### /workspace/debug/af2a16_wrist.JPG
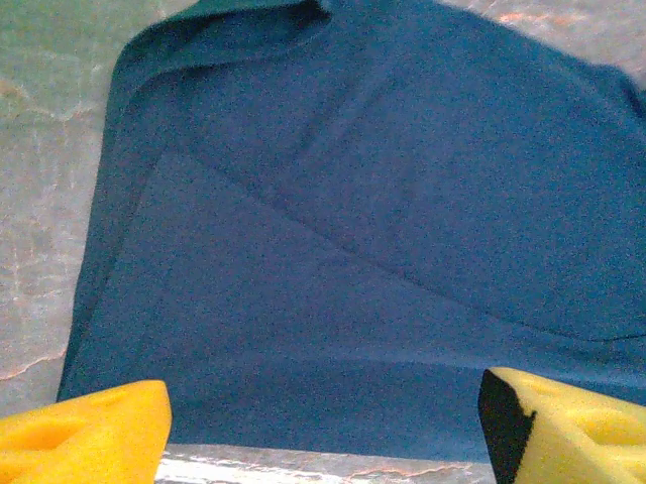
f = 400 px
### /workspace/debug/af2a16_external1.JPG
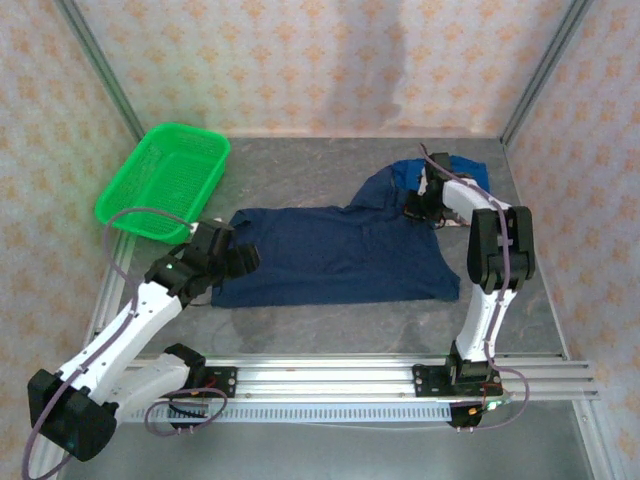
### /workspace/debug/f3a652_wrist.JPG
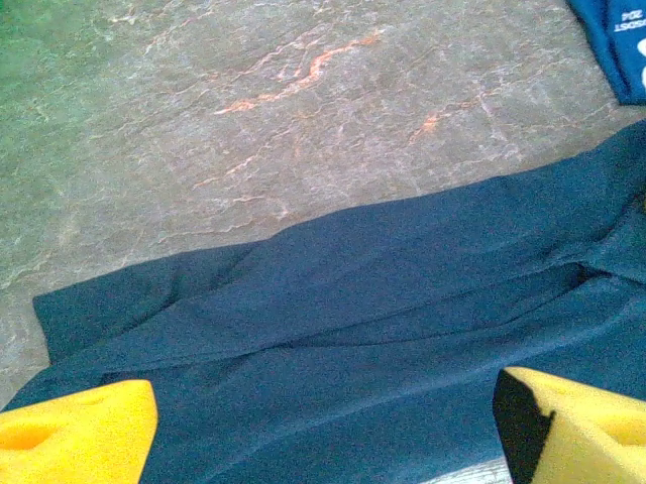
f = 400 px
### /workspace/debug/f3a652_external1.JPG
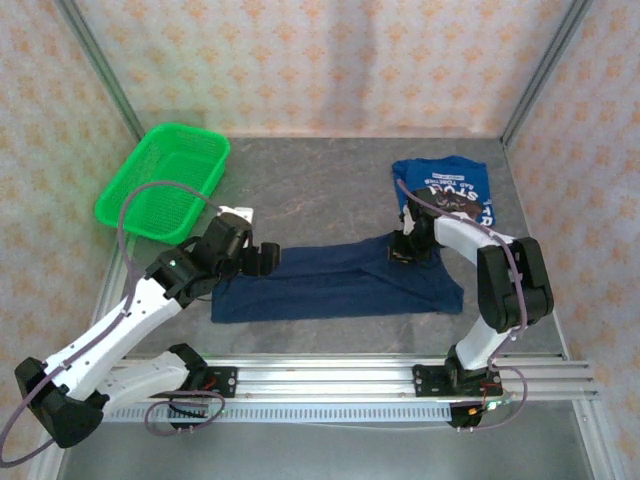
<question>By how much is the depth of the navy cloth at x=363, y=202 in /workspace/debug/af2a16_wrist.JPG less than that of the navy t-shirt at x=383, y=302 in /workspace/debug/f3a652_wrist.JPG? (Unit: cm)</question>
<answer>5.1 cm</answer>
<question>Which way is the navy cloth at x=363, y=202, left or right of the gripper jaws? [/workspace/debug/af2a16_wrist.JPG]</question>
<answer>Right</answer>
